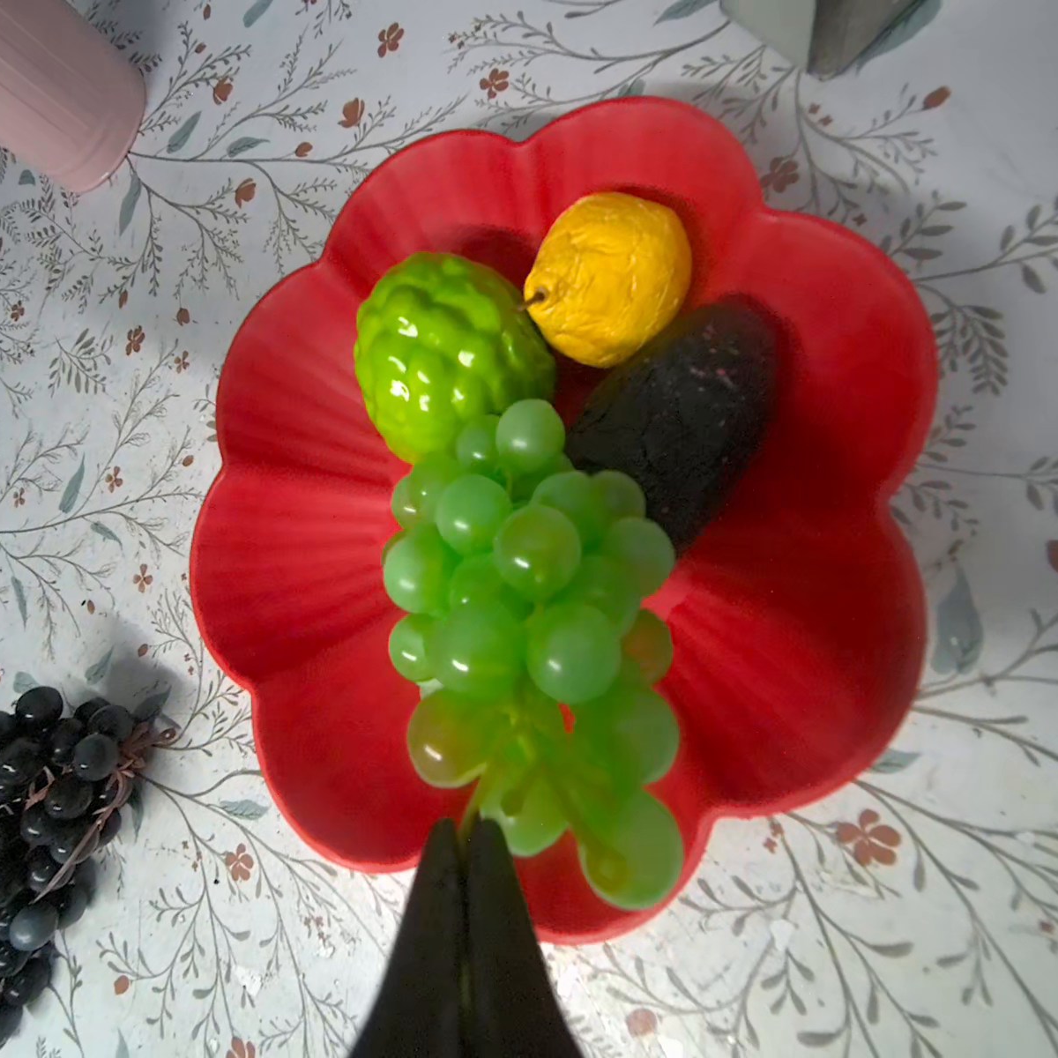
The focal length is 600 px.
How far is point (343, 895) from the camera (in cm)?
24.9
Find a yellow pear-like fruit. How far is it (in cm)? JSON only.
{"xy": [614, 276], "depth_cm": 18.0}
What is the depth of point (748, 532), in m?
0.195
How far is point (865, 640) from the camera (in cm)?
15.4
